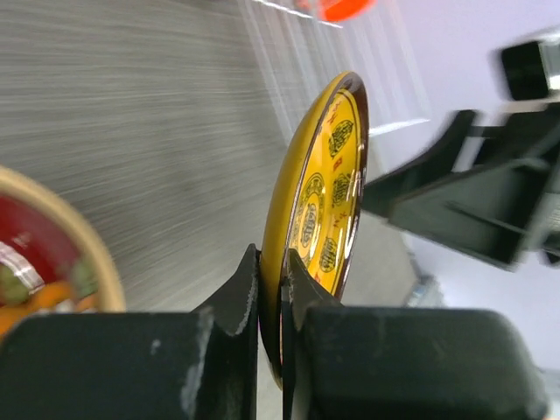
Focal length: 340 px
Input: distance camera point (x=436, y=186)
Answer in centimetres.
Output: 19.4 centimetres
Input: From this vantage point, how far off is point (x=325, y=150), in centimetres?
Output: 18.8 centimetres
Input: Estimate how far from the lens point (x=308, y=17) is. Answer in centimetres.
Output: 56.5 centimetres
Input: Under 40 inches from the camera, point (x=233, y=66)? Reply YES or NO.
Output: YES
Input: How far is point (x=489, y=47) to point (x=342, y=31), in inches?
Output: 10.7 inches
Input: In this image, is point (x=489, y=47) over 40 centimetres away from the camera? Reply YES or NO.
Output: YES
